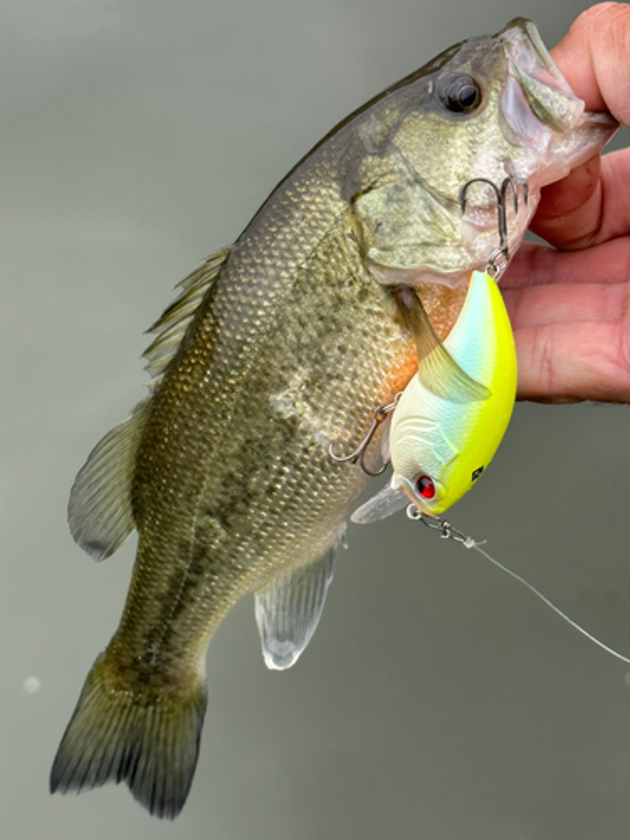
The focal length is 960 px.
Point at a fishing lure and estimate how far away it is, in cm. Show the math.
Position in the image: (451, 424)
Endpoints: (380, 518), (501, 296)
Size in the image = sqrt((501 - 380)^2 + (518 - 296)^2) = 253 px
Actual size ≈ 6.1 cm
Distance from the camera = focal length * actual size / size in the image = 960 * 6.1 / 253 = 23.1 cm
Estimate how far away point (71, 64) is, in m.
0.364
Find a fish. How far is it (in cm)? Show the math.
Position in the image: (293, 388)
Endpoints: (64, 792), (521, 19)
Size in the image = sqrt((521 - 64)^2 + (792 - 19)^2) = 898 px
Actual size ≈ 24.0 cm
Distance from the camera = focal length * actual size / size in the image = 960 * 24.0 / 898 = 25.7 cm
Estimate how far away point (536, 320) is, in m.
0.293
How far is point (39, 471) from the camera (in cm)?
36.2
